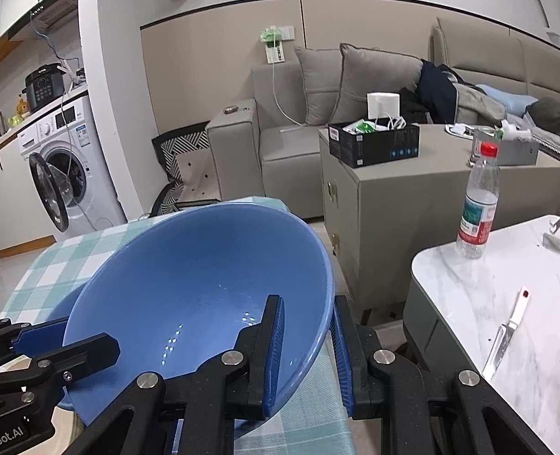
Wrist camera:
* **depth reading for the bowl seen at 200,285 (centimetres):** 20.1
* **line length the knife seen at 504,340 to the bowl seen at 200,285 (centimetres):** 42.2
* **nearer of the knife seen at 504,340 and the grey cabinet seen at 383,202:** knife
* **the surface at 211,287 camera distance (centimetres):** 20.1
* **depth order the surface at 540,206 vs the surface at 157,352 - farther:** surface at 540,206
* **depth at the surface at 452,305 (centimetres):** 38.3
* **the surface at 296,193 camera depth (centimetres):** 117.2
